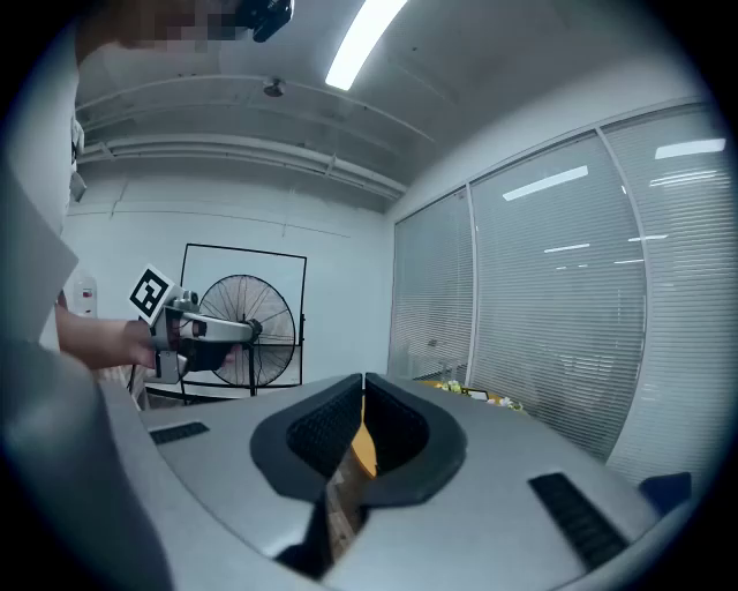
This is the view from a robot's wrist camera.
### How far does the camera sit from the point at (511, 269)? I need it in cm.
99

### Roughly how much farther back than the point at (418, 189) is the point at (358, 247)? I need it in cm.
40

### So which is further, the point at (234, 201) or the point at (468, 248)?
point at (234, 201)

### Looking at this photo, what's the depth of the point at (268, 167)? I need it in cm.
179

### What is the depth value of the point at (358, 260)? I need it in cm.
229

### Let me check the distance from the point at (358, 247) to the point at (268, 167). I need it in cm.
161

